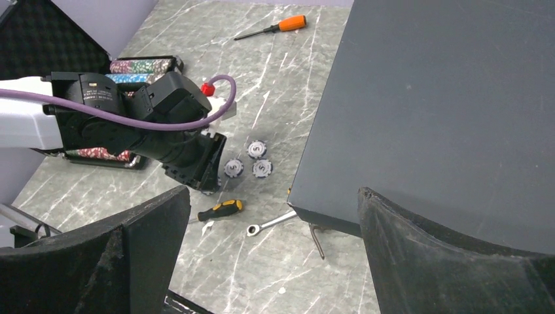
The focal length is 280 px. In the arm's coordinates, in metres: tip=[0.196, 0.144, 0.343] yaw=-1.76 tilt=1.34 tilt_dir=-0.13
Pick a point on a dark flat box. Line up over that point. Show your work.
Dark flat box: at (444, 111)
Where the gripper would land: (285, 207)
Offset right in the image ≈ 0.102 m
Offset up in the image ≈ 0.053 m
Image right, in the arm's axes = (cos(yaw), sin(yaw)) = (cos(-1.76), sin(-1.76)) = (-0.188, -0.982)
Image up, in the arm's axes = (-sin(yaw), cos(yaw)) = (0.982, -0.188)
Move = offset right × image right + offset up × image up = 0.102 × (-0.188, -0.982) + 0.053 × (0.982, -0.188) = (0.033, -0.110) m
Target = tip + move = (0.196, 0.144) + (0.033, -0.110) = (0.229, 0.034) m
Distance to move = √(0.033² + (-0.110)²) = 0.115 m
Lined up to begin with (within 0.02 m)? 0.115 ≥ 0.02, so no
